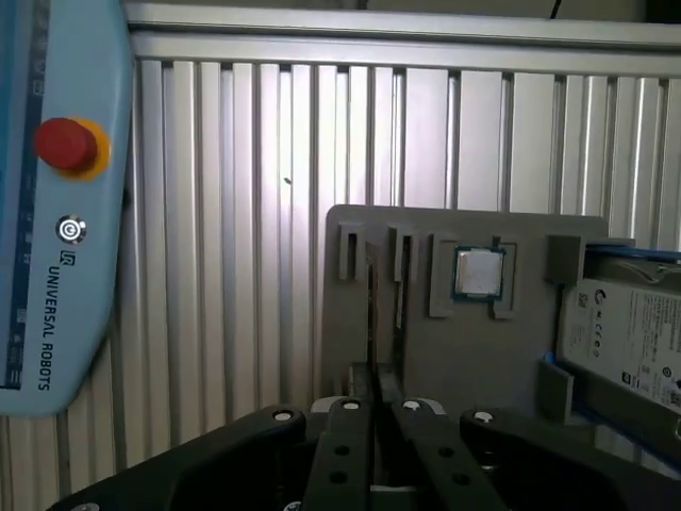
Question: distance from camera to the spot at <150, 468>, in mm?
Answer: The distance between the lens and the spot at <150, 468> is 84 millimeters.

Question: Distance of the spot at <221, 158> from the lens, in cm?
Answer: Measured from the camera, the spot at <221, 158> is 28.9 centimeters away.

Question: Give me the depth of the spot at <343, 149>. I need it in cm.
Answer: The camera is separated from the spot at <343, 149> by 29.4 centimeters.

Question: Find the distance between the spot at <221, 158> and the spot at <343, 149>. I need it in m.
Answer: The 3D distance between the spot at <221, 158> and the spot at <343, 149> comes to 0.084 meters.

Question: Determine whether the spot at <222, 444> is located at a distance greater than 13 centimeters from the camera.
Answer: no

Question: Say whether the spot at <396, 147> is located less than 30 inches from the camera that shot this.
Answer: yes

